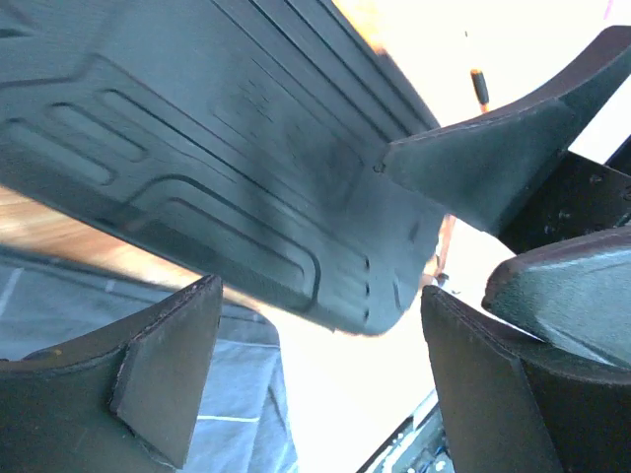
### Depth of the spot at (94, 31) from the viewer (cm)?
Approx. 18.4 centimeters

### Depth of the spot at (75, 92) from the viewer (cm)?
Approx. 18.1 centimeters

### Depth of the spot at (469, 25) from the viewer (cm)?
Approx. 47.0 centimeters

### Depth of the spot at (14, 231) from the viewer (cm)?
Approx. 17.5 centimeters

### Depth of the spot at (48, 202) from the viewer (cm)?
Approx. 18.2 centimeters

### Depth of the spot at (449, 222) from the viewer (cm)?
Approx. 44.2 centimeters

